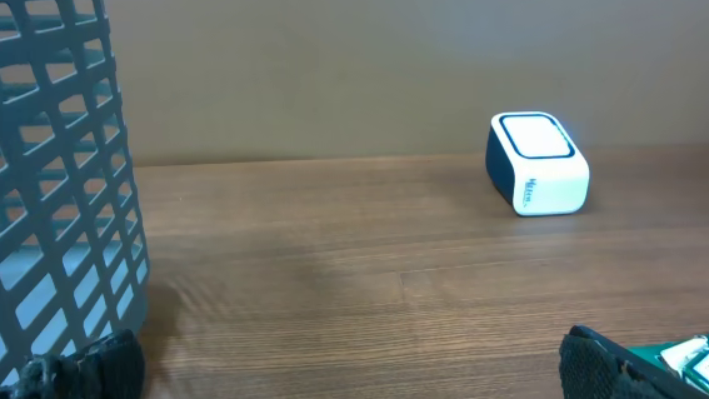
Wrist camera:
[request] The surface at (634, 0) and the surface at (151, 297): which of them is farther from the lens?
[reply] I think the surface at (634, 0).
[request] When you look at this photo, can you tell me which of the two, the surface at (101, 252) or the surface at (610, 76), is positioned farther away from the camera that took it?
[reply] The surface at (610, 76).
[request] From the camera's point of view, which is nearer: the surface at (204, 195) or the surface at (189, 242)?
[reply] The surface at (189, 242) sits closer.
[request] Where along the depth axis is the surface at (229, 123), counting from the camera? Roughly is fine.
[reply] 60 cm, roughly.
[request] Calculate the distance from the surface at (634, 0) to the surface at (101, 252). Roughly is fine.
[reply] Around 69 cm.
